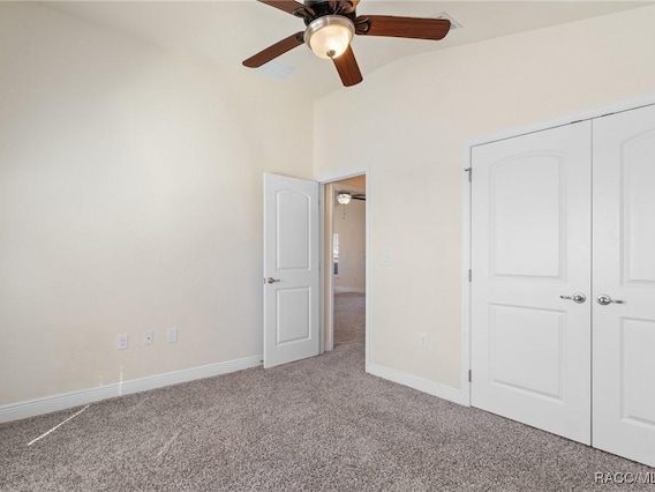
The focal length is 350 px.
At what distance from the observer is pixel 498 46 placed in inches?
106

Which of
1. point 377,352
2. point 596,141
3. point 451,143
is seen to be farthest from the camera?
point 377,352

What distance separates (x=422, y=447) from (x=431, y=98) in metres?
2.66

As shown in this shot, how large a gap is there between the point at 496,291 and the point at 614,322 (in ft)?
2.25

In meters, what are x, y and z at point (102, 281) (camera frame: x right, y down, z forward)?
(-1.82, 0.28, 2.78)

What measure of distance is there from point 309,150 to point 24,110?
8.69ft

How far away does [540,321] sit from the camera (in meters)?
2.48

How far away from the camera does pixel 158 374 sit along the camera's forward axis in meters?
3.08

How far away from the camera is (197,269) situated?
3.33 meters

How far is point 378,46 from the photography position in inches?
119

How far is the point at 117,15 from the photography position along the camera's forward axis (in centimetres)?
260

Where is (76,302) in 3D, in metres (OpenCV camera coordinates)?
(-1.94, 0.43, 2.66)

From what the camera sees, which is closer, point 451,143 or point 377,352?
point 451,143

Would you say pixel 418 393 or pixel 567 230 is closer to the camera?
pixel 567 230

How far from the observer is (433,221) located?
306cm

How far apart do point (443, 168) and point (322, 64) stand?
1.50m

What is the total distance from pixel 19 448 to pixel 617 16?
4.42 meters

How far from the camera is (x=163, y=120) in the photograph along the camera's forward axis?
123 inches

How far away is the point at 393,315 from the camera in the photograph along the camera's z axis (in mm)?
3369

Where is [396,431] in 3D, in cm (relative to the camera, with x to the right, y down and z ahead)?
(45, 123, 237)

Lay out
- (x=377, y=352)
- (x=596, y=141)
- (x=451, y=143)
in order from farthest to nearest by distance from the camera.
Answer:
(x=377, y=352) → (x=451, y=143) → (x=596, y=141)

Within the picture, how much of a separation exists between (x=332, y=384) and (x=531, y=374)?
1.57 meters

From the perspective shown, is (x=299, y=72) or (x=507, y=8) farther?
(x=299, y=72)
